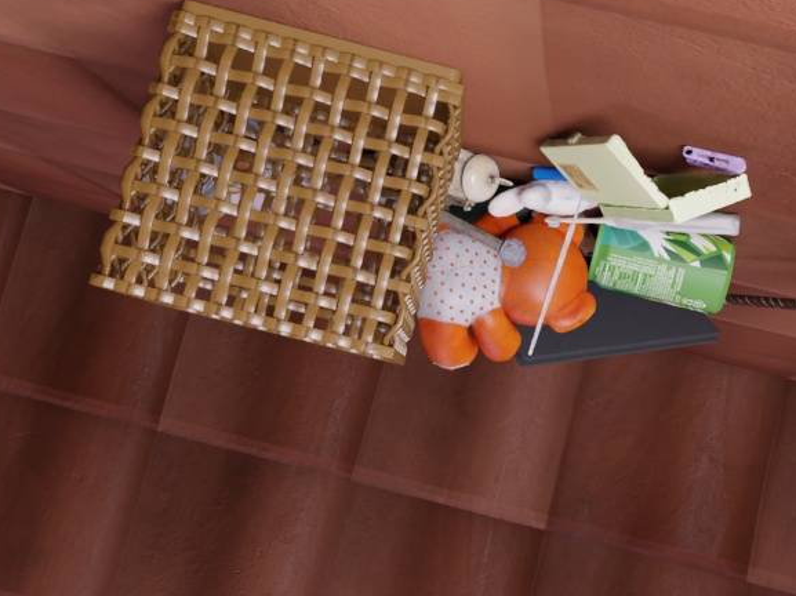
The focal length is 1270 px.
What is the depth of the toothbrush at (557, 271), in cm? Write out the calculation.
Edges: (549, 181), (532, 354)
Actual span across the line of sight ≈ 15.0 cm
Span in pixels = √((549 − 532)² + (354 − 181)²) = 174 px
Distance = focal length × actual span ÷ span in pixels = 1270 × 15.0 ÷ 174 = 109.5 cm
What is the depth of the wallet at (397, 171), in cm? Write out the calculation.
Edges: (350, 190), (449, 179)
Actual span across the line of sight ≈ 10.9 cm
Span in pixels = √((449 − 350)² + (190 − 179)²) = 100 px
Distance = focal length × actual span ÷ span in pixels = 1270 × 10.9 ÷ 100 = 138.4 cm
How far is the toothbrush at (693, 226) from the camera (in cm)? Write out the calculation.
Edges: (548, 224), (740, 224)
Actual span across the line of sight ≈ 18.4 cm
Span in pixels = 740 − 548 = 192 px
Distance = focal length × actual span ÷ span in pixels = 1270 × 18.4 ÷ 192 = 121.7 cm
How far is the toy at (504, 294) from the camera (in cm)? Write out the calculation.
Edges: (418, 300), (596, 300)
Actual span across the line of sight ≈ 17.4 cm
Span in pixels = 596 − 418 = 178 px
Distance = focal length × actual span ÷ span in pixels = 1270 × 17.4 ÷ 178 = 124.1 cm
